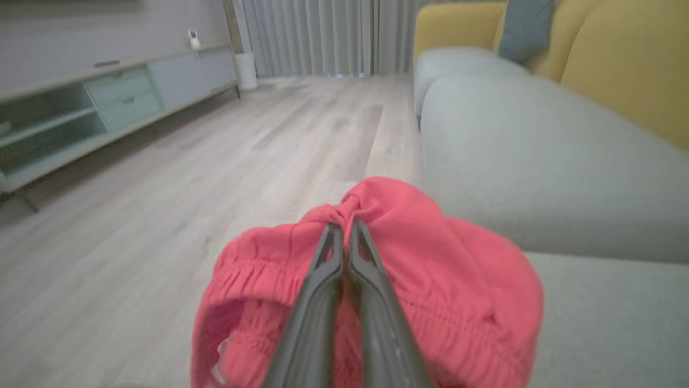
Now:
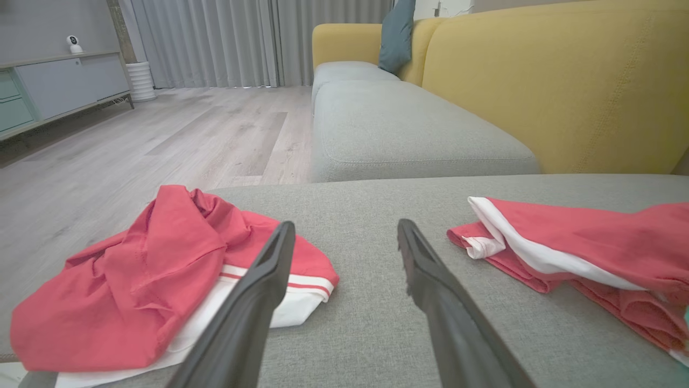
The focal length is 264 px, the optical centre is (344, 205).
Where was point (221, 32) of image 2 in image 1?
[320, 19]
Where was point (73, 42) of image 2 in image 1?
[192, 35]
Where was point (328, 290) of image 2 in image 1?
out of view
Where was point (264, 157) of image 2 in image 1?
[362, 159]
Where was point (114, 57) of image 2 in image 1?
[226, 50]
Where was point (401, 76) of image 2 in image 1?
[531, 68]
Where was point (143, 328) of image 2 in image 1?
out of view
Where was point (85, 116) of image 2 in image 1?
[200, 104]
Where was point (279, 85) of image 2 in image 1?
[372, 73]
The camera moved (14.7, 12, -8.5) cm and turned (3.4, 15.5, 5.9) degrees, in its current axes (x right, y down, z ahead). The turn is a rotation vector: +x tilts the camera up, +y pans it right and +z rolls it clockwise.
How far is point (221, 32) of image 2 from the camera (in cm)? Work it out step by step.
In image 1: (320, 19)
Lens distortion: small
Without the rotation = (320, 19) rotated by (-3.4, -15.5, -5.9) degrees = (227, 36)
Disparity in x = 227 - 221 = 6 px, too small to triangulate
Depth by eye ≈ 312.5 cm
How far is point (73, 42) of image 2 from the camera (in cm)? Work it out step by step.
In image 1: (192, 35)
Lens distortion: too large to triangulate
Depth by eye ≈ 207.0 cm
